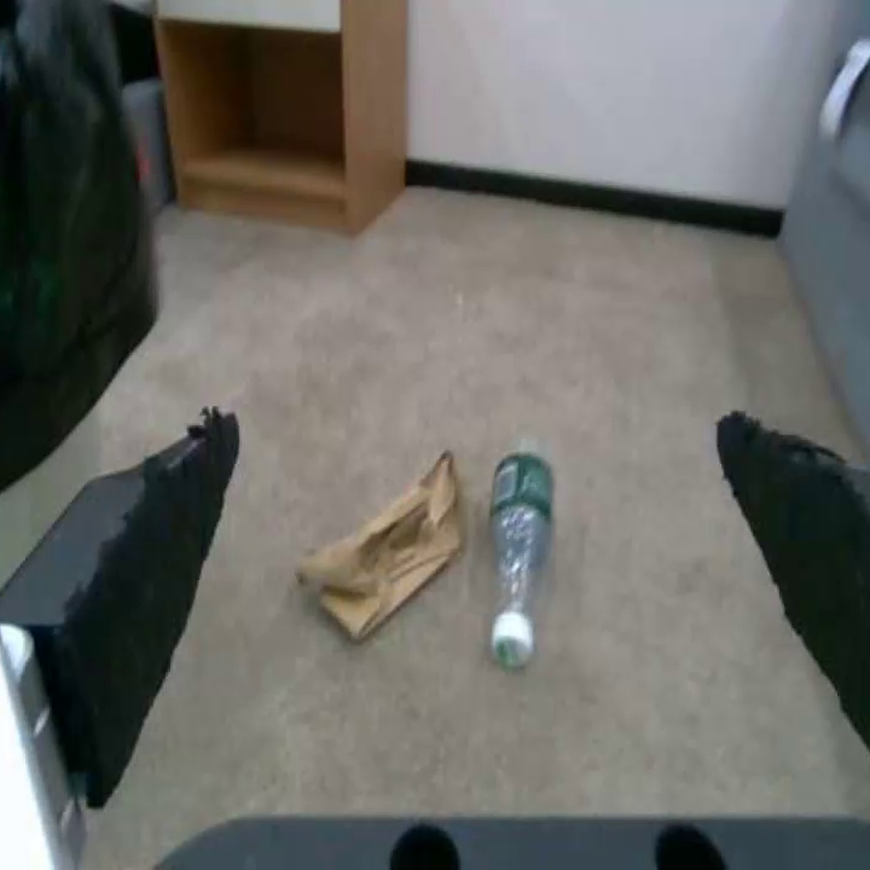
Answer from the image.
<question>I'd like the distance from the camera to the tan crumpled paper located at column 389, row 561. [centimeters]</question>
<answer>50.0 cm</answer>
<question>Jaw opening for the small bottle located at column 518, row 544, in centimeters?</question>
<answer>4.5 cm</answer>
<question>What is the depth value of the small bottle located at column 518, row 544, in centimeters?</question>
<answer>50.4 cm</answer>
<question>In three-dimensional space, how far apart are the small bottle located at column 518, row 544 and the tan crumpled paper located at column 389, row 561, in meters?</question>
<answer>0.111 m</answer>
